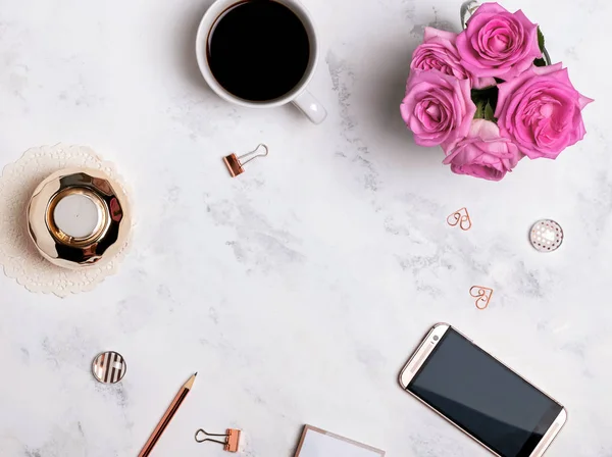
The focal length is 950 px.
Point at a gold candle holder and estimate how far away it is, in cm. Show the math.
Pixel: (79, 217)
Opposite edges: (28, 223), (129, 212)
Size in the image = √((129 − 28)² + (223 − 212)²) = 102 px
Real size ≈ 9.1 cm
Distance = focal length × real size ÷ size in the image = 950 × 9.1 ÷ 102 = 84.8 cm
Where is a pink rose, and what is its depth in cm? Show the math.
Pixel: (542, 111)
Opposite edges: (525, 71), (559, 153)
Size in the image = √((559 − 525)² + (153 − 71)²) = 89 px
Real size ≈ 7.4 cm
Distance = focal length × real size ÷ size in the image = 950 × 7.4 ÷ 89 = 79.0 cm
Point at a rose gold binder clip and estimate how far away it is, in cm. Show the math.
Pixel: (244, 159)
Opposite edges: (227, 168), (267, 147)
Size in the image = √((267 − 227)² + (168 − 147)²) = 45 px
Real size ≈ 4.3 cm
Distance = focal length × real size ÷ size in the image = 950 × 4.3 ÷ 45 = 90.8 cm
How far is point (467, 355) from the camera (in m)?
0.91
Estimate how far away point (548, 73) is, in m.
0.79
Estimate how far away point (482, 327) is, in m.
0.91
